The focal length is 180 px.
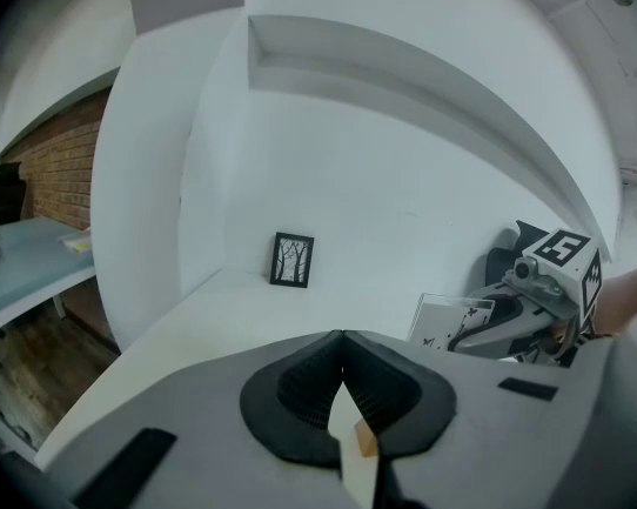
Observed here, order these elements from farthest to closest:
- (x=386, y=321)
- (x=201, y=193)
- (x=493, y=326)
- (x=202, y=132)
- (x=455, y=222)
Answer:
(x=455, y=222)
(x=386, y=321)
(x=201, y=193)
(x=202, y=132)
(x=493, y=326)

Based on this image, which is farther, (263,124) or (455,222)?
(455,222)

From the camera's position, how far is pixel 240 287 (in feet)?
1.508

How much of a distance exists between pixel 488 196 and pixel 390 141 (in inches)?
18.07

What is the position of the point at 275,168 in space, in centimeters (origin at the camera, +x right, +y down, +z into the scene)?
(-12.6, -24.1, 46.9)

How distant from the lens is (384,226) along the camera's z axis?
1.689 ft

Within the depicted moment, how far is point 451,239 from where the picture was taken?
0.527 metres

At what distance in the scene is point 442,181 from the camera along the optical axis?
0.473 m

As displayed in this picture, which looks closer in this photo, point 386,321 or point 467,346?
point 467,346

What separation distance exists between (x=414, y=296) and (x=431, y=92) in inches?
28.58

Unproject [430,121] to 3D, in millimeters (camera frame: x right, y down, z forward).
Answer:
(356, -435, 417)

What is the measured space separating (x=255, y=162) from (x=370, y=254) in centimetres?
44.1

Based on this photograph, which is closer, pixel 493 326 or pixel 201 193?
pixel 493 326

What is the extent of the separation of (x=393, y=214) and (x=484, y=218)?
1.354 feet

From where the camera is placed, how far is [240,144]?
446 mm

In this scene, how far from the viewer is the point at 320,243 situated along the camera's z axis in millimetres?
528

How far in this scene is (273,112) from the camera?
16.59 inches

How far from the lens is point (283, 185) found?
48.1 centimetres

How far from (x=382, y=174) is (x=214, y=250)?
53.8 centimetres

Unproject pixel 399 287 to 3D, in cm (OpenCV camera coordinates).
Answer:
(27.6, 11.8, 57.1)

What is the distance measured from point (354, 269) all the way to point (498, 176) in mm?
707

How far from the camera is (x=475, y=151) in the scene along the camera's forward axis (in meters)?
0.436

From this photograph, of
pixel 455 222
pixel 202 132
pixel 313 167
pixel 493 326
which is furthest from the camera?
pixel 455 222
